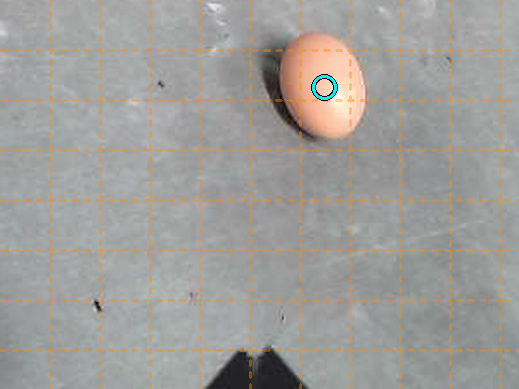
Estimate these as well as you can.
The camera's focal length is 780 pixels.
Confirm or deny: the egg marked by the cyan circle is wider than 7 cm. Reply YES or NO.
NO.

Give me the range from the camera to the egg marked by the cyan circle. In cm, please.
40.1 cm.

